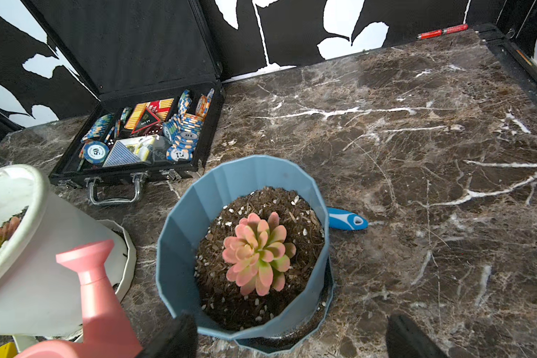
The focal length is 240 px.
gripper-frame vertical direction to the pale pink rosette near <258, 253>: down
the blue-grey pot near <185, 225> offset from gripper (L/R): left 3.7 inches
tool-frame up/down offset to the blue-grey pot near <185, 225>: down 1.6 inches
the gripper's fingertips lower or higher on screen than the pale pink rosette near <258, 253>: lower
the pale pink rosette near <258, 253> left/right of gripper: left
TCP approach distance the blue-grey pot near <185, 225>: 4.6 inches
